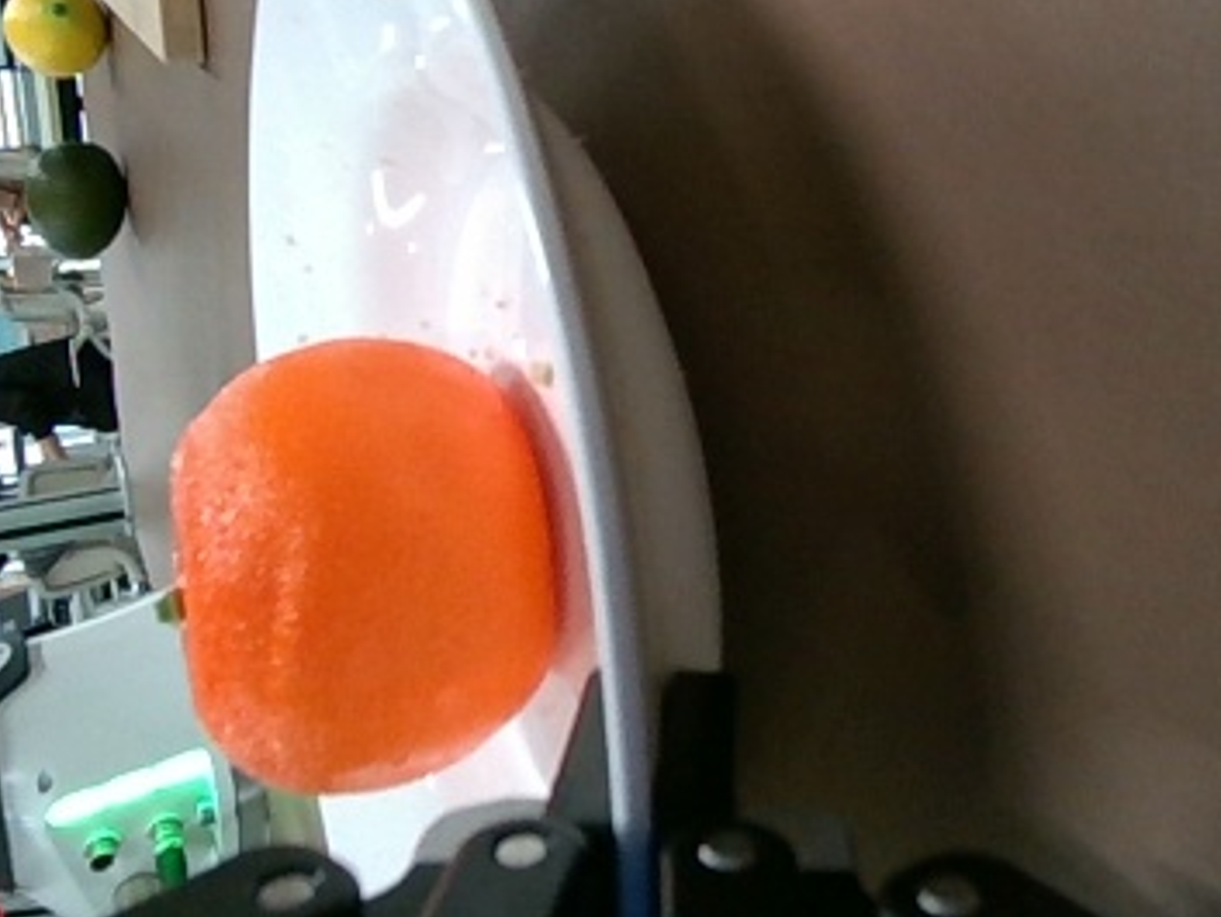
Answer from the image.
Input: Quick check: width of the orange seen at (357, 503)? (in mm)
Output: 53
Input: Estimate depth: the orange seen at (357, 503). (in mm)
Output: 188
